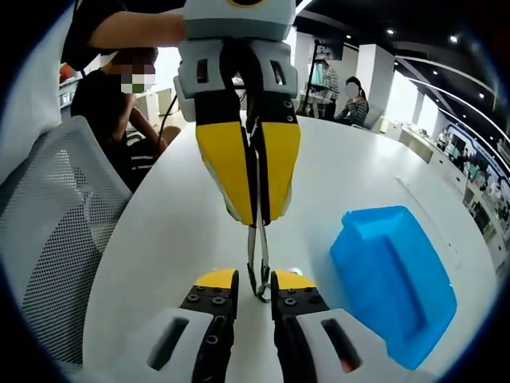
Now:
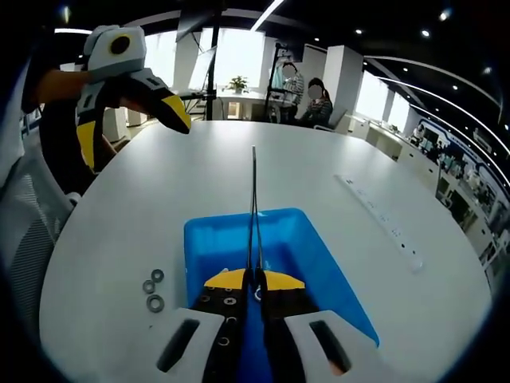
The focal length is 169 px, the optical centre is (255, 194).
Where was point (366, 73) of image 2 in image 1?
[396, 73]
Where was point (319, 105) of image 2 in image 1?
[356, 104]
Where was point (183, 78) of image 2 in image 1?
hidden
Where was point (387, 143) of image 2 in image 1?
[418, 147]
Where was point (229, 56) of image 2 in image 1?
hidden
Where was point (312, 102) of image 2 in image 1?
[349, 101]
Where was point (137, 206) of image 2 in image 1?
hidden
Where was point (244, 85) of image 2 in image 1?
hidden
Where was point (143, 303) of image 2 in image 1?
hidden
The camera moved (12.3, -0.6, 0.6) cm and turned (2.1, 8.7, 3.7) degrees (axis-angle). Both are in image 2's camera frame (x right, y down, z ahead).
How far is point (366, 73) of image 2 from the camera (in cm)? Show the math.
Same point in image 1: (396, 73)
Lens distortion: too large to triangulate
Depth by eye ≈ 312.7 cm
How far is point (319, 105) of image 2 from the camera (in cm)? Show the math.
Same point in image 1: (356, 104)
Lens distortion: too large to triangulate
Depth by eye ≈ 180.4 cm
